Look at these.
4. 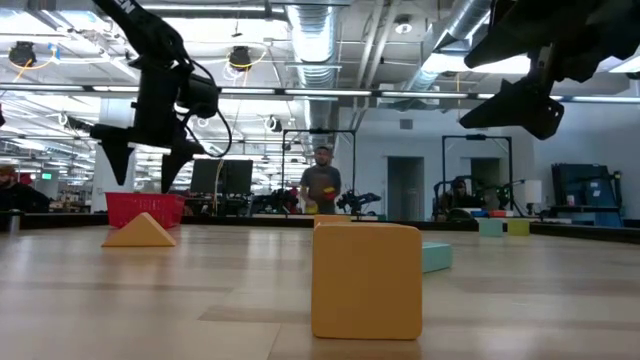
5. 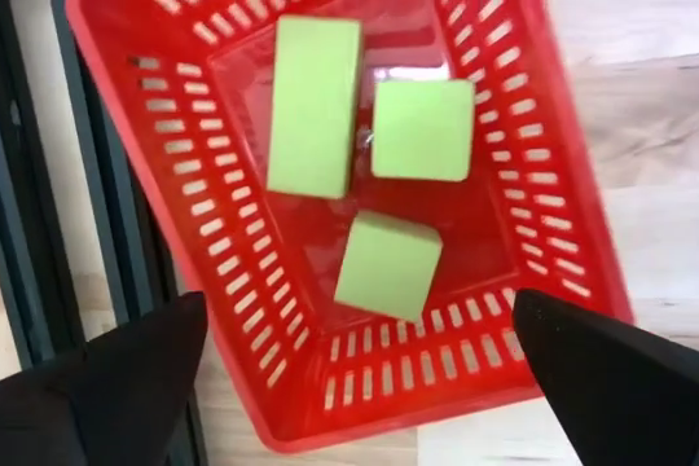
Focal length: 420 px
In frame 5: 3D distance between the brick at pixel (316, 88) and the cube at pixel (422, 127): 3.7 cm
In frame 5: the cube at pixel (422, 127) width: 2.9 cm
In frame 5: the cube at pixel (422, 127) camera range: 12.7 cm
